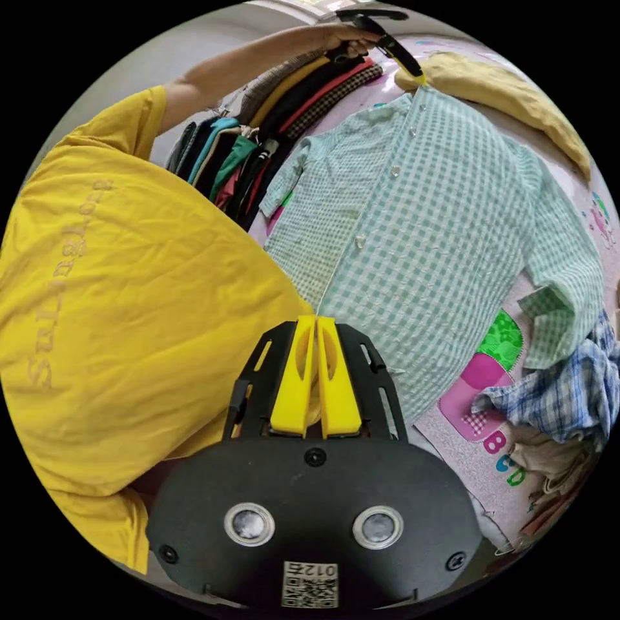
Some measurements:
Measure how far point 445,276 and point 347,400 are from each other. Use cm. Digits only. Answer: 29.5
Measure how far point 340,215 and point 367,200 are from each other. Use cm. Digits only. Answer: 7.9
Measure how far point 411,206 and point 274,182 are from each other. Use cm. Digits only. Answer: 54.5
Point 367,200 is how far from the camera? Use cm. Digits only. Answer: 35.5
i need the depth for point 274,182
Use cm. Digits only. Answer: 58.6
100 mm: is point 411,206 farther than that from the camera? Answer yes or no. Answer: yes
